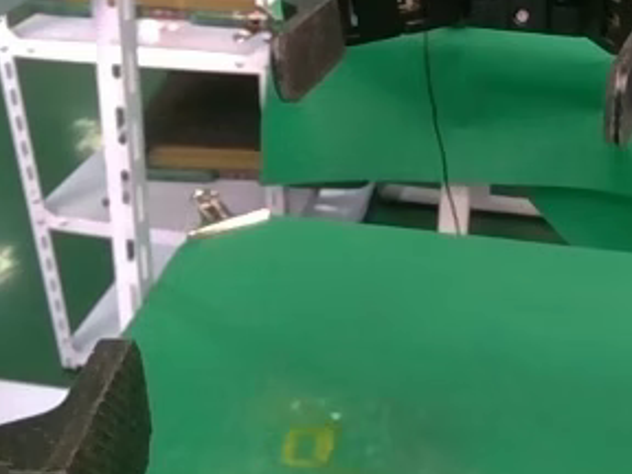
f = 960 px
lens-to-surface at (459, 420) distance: 61.3 centimeters
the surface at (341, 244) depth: 80.3 centimeters
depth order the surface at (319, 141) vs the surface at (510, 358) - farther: the surface at (319, 141)
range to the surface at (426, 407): 62.4 centimeters
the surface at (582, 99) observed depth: 132.3 centimeters
